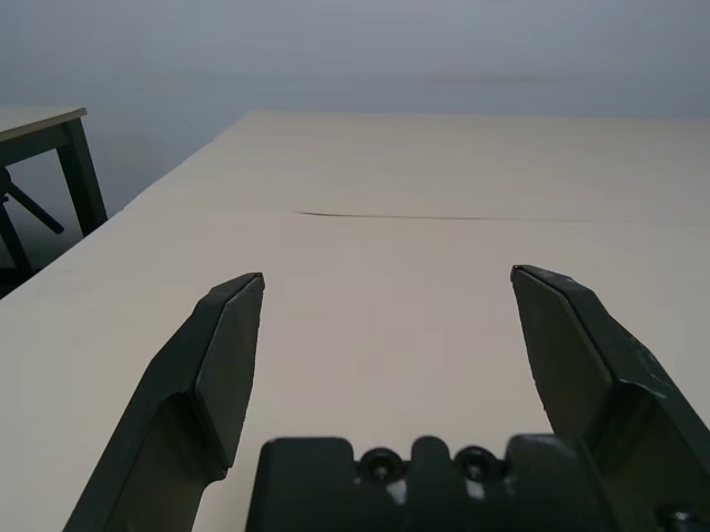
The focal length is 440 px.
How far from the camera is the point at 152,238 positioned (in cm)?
35.6

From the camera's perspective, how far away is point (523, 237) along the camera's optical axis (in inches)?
15.02

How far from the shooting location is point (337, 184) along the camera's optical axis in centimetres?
48.1

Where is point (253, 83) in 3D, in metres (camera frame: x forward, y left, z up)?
(0.849, 0.196, 0.356)

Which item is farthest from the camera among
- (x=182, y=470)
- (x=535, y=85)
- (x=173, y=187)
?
(x=535, y=85)

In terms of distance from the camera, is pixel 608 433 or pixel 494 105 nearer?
pixel 608 433

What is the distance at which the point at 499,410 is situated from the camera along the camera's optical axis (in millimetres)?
213

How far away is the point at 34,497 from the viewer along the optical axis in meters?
0.17

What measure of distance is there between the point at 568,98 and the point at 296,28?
0.51 m

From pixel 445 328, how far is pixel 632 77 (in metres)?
0.75

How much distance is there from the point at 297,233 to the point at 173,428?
30.5 cm

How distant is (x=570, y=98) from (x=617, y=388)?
86.4 centimetres

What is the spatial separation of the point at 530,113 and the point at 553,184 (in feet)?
1.27

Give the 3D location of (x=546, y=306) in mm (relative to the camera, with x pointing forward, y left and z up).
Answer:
(103, -45, -9)

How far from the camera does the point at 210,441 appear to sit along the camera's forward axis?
0.279 feet

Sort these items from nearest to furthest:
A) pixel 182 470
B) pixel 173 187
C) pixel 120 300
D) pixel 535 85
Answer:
pixel 182 470, pixel 120 300, pixel 173 187, pixel 535 85

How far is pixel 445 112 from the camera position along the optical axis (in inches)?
32.41

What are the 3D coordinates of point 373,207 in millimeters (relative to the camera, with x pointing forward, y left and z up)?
(429, -18, 58)

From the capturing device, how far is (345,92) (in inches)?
32.58

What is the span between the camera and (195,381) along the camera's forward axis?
0.08 m

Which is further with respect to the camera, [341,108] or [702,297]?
[341,108]

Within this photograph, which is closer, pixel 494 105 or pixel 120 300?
pixel 120 300

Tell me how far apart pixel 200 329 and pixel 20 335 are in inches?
8.77
